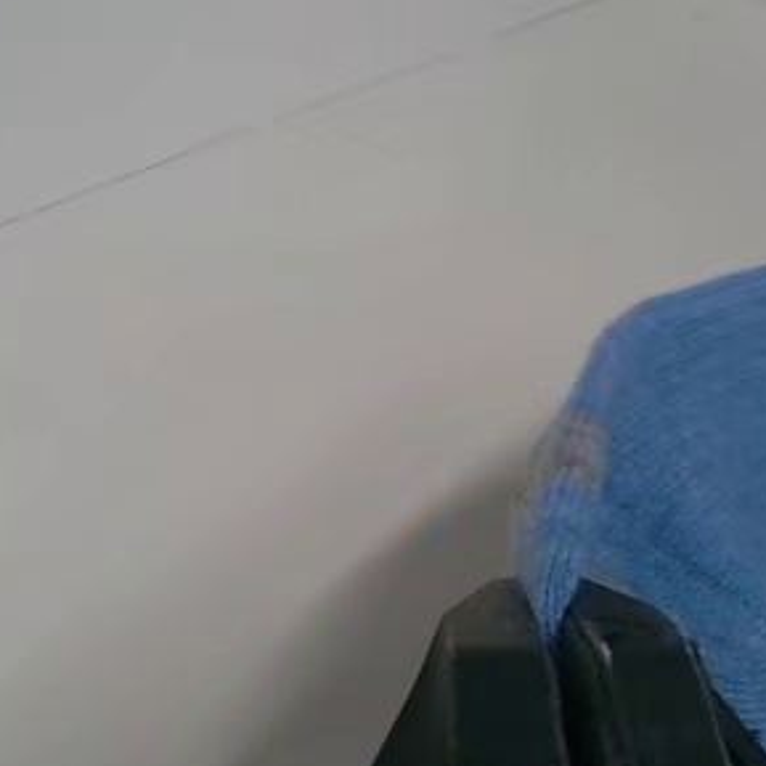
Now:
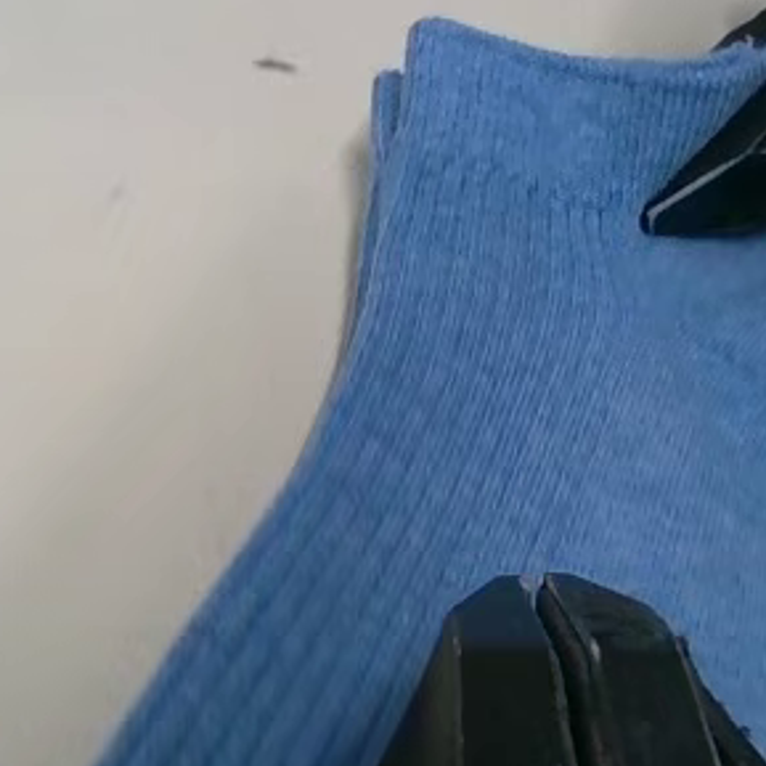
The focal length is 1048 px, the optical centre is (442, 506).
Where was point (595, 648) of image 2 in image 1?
on the gripper
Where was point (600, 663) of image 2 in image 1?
on the gripper
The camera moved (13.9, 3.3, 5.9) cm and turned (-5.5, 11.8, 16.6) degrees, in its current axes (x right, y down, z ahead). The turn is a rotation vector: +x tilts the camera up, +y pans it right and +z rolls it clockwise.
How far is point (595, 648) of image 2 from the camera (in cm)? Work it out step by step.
Same point in image 1: it moves with the camera, so can't triangulate
Depth by eye ≈ 7.4 cm
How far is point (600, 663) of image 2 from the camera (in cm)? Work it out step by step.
Same point in image 1: it moves with the camera, so can't triangulate
Depth by eye ≈ 7.3 cm
